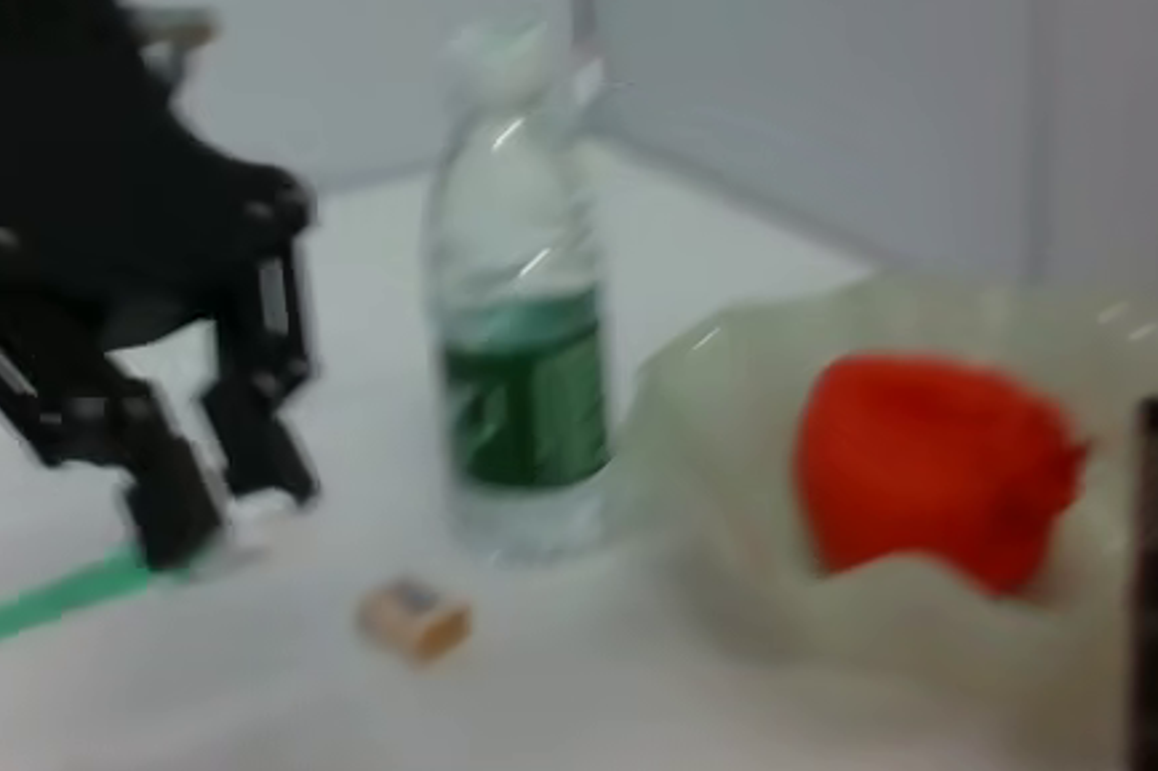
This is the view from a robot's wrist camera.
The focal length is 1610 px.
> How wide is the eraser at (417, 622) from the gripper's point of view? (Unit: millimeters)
Somewhere near 24 millimeters.
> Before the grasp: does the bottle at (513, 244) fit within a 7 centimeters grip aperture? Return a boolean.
True
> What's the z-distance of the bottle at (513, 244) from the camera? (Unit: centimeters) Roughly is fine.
Looks like 52 centimeters.
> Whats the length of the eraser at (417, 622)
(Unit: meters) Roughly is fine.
Roughly 0.04 meters at its longest.
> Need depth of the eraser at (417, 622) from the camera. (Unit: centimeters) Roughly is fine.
It's about 51 centimeters away.
